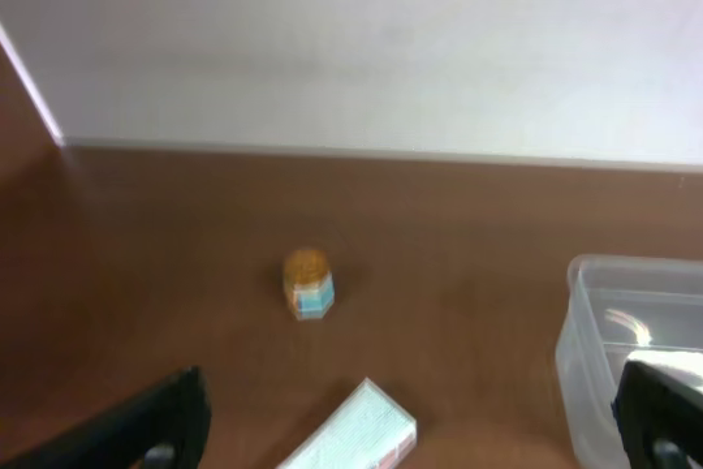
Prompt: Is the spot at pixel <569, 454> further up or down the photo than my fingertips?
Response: down

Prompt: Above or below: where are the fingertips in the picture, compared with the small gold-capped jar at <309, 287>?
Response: below

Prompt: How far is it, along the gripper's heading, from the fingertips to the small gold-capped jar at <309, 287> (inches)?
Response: 9.7

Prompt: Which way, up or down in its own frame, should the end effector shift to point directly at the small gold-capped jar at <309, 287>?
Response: down

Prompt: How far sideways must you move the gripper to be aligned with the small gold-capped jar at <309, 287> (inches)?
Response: left by 3.7

